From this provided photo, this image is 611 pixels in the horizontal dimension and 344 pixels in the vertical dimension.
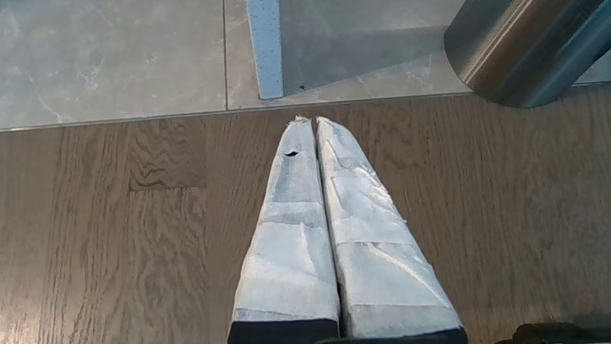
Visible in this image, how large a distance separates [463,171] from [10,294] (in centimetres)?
76.8

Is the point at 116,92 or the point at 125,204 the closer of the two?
the point at 125,204

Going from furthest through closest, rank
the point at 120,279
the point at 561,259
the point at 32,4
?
the point at 32,4 → the point at 561,259 → the point at 120,279

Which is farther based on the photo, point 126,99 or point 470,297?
point 126,99

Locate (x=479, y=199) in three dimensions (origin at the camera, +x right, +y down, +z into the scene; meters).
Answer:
(0.287, 0.045, 0.743)

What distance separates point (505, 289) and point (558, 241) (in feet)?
0.40

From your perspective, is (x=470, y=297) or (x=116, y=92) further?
(x=116, y=92)

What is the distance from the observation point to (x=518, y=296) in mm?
698

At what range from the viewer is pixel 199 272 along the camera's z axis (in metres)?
0.68

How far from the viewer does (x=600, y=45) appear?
0.65 metres

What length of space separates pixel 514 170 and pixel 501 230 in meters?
0.11

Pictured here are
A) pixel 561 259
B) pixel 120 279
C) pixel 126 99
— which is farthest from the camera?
pixel 126 99

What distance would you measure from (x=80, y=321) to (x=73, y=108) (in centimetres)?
37.5

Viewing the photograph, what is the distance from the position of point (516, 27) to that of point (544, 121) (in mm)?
222

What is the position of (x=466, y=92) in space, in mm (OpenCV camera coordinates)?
(291, -146, 806)

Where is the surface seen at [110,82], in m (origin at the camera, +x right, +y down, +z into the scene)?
(-0.369, -0.169, 0.784)

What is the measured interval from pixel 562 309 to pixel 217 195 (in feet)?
1.86

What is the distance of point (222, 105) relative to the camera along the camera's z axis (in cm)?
77.8

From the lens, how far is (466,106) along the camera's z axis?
0.80 metres

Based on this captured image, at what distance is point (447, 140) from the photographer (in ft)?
2.54

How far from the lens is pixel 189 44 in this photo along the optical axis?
2.684 feet

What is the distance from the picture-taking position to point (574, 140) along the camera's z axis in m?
0.78

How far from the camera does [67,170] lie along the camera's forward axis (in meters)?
0.72
